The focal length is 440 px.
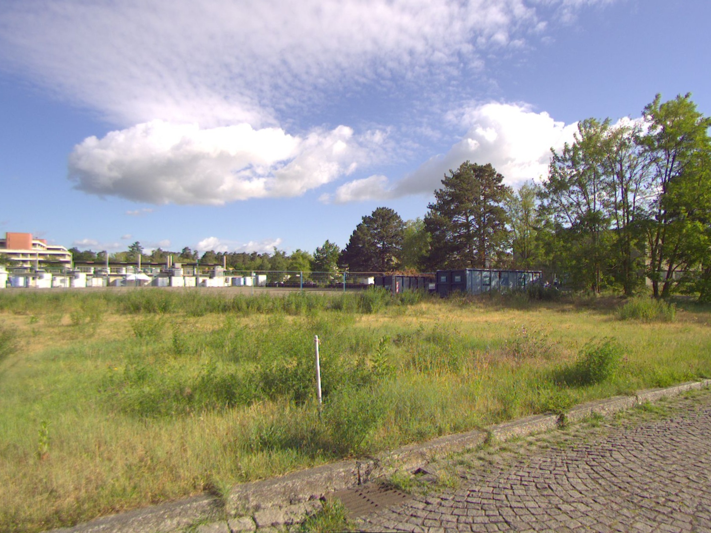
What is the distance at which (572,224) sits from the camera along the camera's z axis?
73.3 feet

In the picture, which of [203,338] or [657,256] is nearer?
[203,338]

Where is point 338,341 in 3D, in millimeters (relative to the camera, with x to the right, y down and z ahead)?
(-347, 1505, 9117)

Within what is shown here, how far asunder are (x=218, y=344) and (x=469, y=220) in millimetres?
57527

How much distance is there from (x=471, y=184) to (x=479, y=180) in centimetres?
393

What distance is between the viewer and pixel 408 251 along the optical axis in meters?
79.5

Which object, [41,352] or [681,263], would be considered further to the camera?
[681,263]

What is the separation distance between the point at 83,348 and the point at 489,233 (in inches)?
2139

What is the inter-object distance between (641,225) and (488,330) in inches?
524

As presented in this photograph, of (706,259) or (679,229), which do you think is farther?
(706,259)

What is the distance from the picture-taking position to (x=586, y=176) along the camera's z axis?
23.2 m

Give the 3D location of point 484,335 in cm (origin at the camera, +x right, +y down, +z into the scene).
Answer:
(293, 151, 981)

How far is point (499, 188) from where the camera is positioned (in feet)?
219

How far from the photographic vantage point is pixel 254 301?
16.0 m

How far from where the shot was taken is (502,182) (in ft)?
223

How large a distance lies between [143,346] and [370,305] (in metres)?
10.0

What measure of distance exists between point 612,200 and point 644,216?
3.61m

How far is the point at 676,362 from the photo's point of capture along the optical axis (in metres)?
6.70

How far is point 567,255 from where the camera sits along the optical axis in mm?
25485

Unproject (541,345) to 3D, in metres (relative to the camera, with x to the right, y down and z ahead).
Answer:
(3.22, 1.31, 7.44)

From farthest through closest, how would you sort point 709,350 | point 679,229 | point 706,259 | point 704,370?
point 706,259 → point 679,229 → point 709,350 → point 704,370

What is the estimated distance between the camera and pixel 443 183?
67.2m

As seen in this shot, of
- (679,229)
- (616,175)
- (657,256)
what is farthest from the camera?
(616,175)
